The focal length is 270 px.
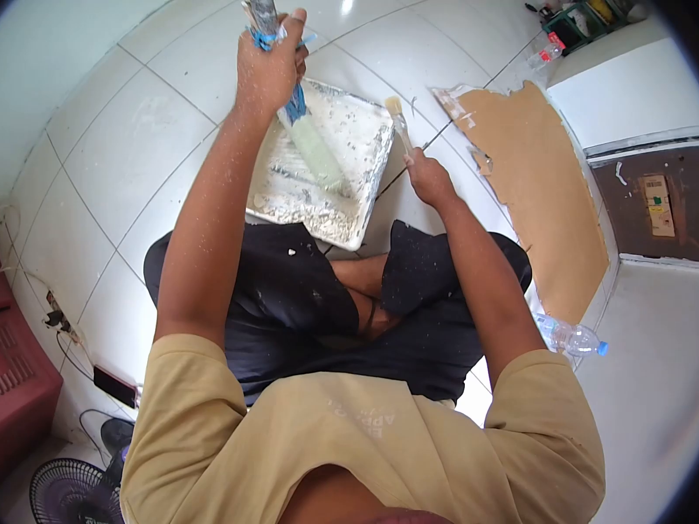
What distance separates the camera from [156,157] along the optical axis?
487 millimetres

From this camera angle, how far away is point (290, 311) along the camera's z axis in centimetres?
40.0

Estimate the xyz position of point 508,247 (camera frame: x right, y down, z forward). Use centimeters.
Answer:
(32.1, -3.1, 47.3)

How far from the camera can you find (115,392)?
1.528ft

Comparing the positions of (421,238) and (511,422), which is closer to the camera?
(511,422)

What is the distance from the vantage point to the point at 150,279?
31.6 cm

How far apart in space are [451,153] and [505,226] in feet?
0.868

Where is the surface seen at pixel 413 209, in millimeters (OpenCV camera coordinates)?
(158, -128, 636)

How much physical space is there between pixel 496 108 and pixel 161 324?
99.2cm

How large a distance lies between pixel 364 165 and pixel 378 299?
0.295m

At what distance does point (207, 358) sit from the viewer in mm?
245

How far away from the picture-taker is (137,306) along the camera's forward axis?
1.580 feet

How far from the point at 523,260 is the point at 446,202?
199 millimetres

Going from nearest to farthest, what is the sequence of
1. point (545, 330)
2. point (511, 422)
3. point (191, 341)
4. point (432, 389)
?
point (511, 422) → point (191, 341) → point (432, 389) → point (545, 330)

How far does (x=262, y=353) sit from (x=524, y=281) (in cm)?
49.8

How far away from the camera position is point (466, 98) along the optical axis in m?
0.649

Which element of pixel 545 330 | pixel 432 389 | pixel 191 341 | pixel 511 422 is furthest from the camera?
pixel 545 330

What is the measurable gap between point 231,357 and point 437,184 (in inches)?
18.89

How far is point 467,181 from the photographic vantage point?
2.164 ft

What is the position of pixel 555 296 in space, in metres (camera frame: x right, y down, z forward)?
(0.756, 0.117, 0.764)

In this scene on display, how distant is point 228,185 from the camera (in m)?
0.251

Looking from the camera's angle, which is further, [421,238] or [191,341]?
[421,238]

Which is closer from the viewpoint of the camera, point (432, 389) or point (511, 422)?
point (511, 422)
